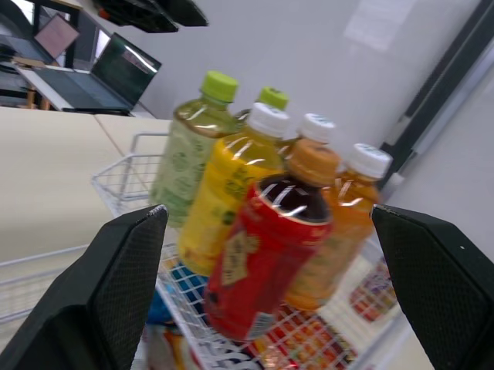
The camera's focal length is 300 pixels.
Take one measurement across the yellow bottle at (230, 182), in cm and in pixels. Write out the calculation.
Physical span: about 16.2 cm
Opposite edges: (179, 255), (281, 111)
Span in the image = sqrt((281 - 179)^2 + (255 - 111)^2) = 176 px
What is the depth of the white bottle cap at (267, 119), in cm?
25.4
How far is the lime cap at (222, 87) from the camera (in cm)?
28.2
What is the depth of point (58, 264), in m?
0.39
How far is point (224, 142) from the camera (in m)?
0.25
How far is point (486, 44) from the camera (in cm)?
63.0
